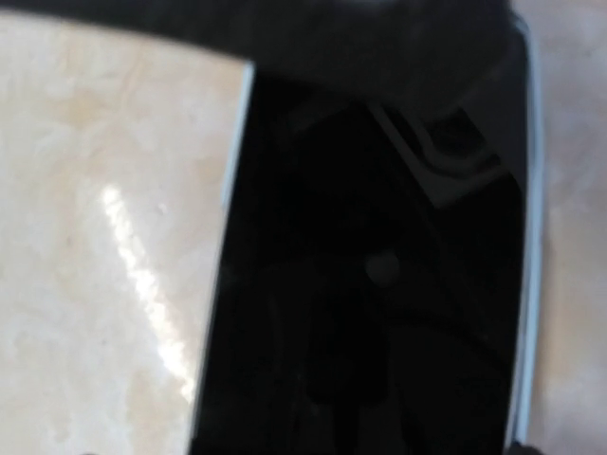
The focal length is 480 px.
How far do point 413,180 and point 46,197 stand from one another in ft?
0.360

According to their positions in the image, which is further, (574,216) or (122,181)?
(122,181)

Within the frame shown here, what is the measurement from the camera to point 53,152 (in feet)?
0.470

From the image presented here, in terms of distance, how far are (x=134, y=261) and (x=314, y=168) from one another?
0.192ft

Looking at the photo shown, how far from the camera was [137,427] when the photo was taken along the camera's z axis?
12.7 cm

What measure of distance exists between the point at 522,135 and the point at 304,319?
7.0 centimetres

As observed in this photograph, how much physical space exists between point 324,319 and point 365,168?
3.7 centimetres

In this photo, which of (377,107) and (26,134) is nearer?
(377,107)

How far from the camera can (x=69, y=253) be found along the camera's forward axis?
0.450 ft

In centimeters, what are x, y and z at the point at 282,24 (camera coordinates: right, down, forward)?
(-0.2, -2.0, 4.4)

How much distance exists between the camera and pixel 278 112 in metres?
0.123

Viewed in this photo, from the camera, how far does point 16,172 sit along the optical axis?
14.5 centimetres

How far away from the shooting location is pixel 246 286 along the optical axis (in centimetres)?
11.3

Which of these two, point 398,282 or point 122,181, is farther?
point 122,181

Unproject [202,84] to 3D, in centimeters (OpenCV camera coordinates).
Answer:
(-2.8, -4.2, 13.8)

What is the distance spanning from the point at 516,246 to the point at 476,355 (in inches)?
1.07

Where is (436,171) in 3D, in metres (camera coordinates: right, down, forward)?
(0.033, -0.014, 0.112)

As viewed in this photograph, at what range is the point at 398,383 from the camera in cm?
10.4

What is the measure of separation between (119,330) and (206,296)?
1.11 inches

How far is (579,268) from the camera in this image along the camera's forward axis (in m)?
0.116

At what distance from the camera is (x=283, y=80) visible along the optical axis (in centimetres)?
12.5
